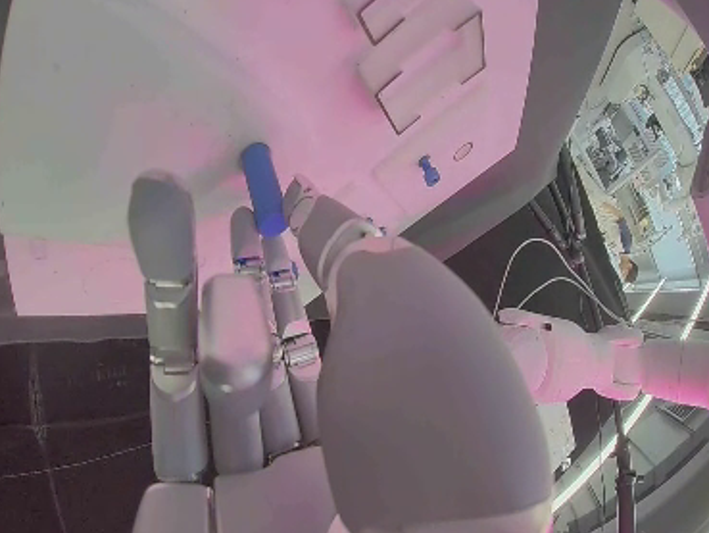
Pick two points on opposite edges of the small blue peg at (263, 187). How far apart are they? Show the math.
True span ≈ 4.3 cm
Edges: (252, 143), (275, 236)
Span in the image = √((275 − 252)² + (236 − 143)²) = 96 px
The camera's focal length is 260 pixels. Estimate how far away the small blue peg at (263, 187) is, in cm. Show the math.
Depth = focal length × true span / span in the image = 260 × 4.3 / 96 = 11.6 cm
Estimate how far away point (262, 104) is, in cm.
11.3
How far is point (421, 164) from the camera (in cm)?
21.1
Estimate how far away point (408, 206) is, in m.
0.289
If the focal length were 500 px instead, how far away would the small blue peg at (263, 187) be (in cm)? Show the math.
Depth = focal length × true span / span in the image = 500 × 4.3 / 96 = 22.4 cm
